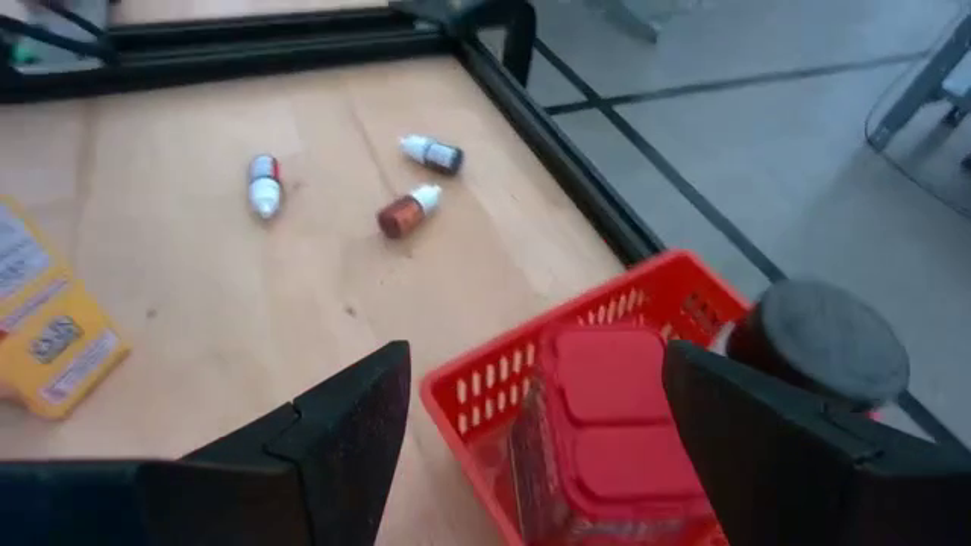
If the hand keeps moving straight where it points, how far until the fingertips are level with the red-lidded jar at pixel (609, 487)? Report lengths in centimeters. Number only.
Answer: 1.4
From the gripper's perspective, how far above or below its aim is the red-lidded jar at pixel (609, 487)? Report lengths in centimeters. Number only. Positive means up.
Answer: -5.0
For the red-lidded jar at pixel (609, 487), what's the left/right correction for the gripper? Report lengths in centimeters. Number only. Count right as positive.
Answer: 2.4
